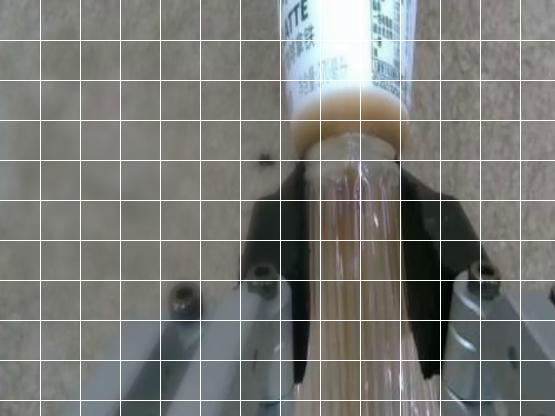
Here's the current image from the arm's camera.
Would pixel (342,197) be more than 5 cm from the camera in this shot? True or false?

True.

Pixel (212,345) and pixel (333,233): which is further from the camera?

Pixel (333,233).

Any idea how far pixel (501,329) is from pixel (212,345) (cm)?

5.5 cm.

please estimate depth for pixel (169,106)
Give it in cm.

16.7 cm.

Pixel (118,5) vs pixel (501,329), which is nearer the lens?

Pixel (501,329).

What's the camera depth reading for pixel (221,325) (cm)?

7.3 cm.

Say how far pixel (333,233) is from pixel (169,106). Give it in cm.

9.1 cm.

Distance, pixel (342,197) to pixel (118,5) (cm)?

12.2 cm.

